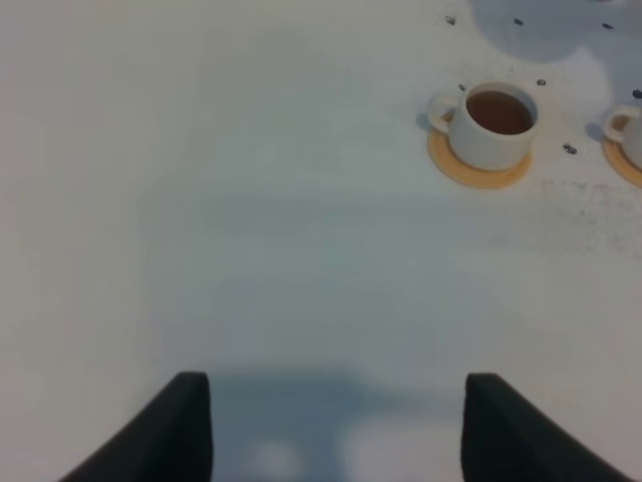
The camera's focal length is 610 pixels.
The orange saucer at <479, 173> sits forty-two centimetres from the camera.
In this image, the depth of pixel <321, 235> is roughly thirty-nine centimetres.
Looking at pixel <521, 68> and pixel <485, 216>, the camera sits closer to pixel <485, 216>.
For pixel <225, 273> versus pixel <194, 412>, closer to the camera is pixel <194, 412>.
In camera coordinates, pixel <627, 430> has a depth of thirty-three centimetres.
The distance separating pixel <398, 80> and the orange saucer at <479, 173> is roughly eleven centimetres.
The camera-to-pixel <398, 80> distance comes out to forty-eight centimetres.
